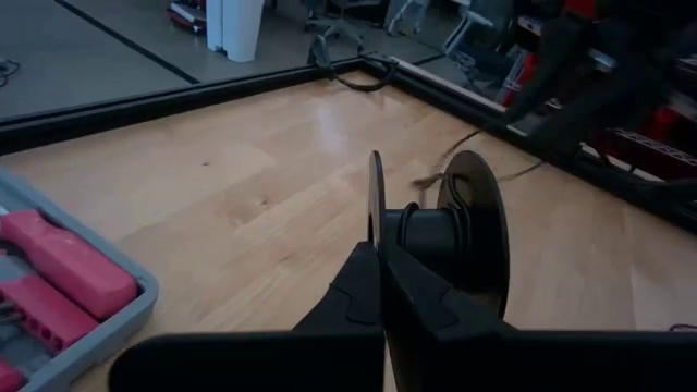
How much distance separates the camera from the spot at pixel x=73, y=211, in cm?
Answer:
Its depth is about 25 cm.
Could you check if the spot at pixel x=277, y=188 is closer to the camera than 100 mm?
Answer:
No.
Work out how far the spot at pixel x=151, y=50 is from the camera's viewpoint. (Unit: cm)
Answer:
233 cm.
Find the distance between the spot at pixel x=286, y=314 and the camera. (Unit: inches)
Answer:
9 in, roughly.
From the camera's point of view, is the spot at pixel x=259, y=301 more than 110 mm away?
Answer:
Yes.
